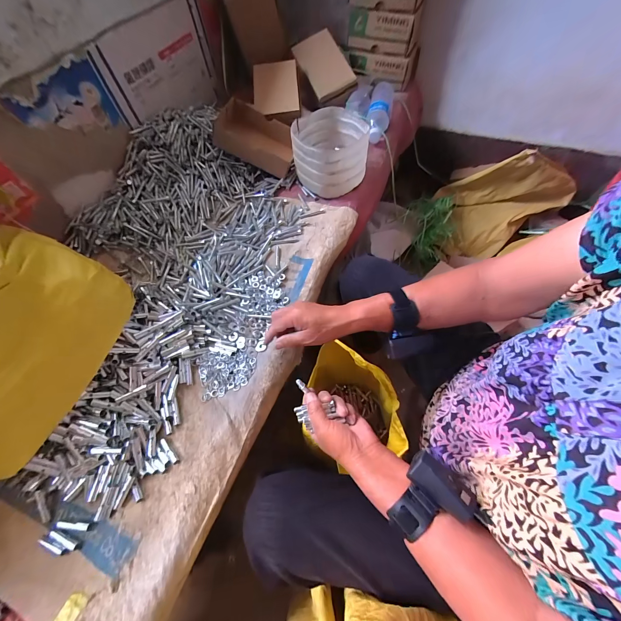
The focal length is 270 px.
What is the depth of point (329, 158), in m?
0.565
